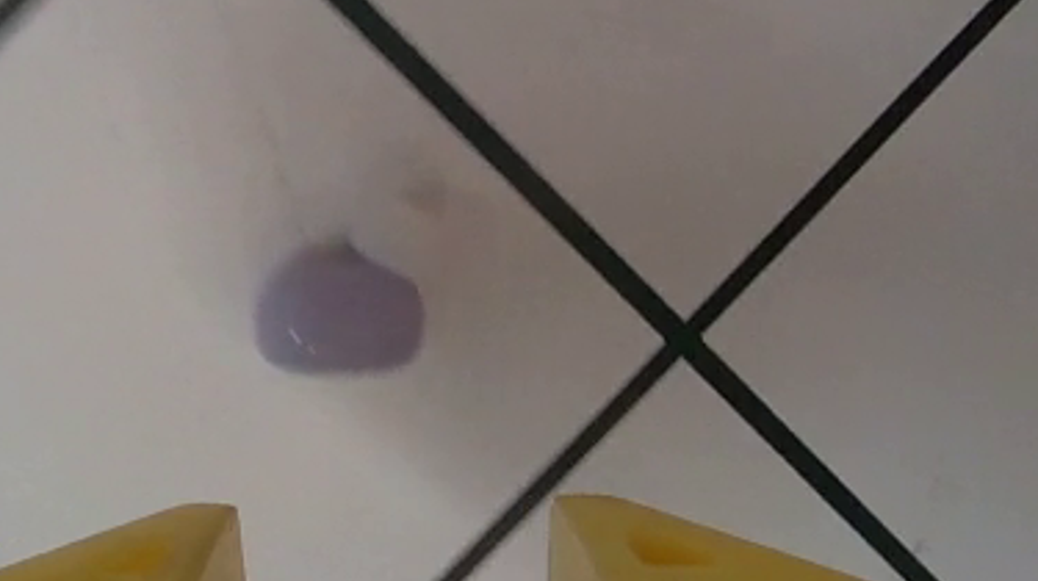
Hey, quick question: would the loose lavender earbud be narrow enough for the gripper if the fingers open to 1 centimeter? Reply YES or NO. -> NO
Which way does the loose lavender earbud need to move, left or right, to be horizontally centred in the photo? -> right
